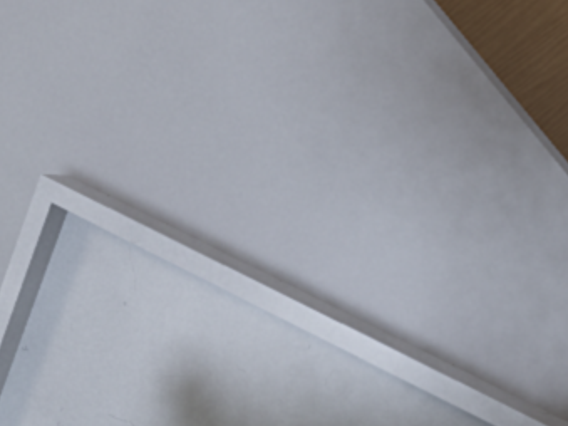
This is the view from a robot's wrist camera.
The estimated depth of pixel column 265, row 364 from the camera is 18.2 cm.
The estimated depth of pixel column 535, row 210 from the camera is 16.9 cm.
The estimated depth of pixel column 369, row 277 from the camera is 17.8 cm.
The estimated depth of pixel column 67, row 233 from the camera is 19.4 cm.
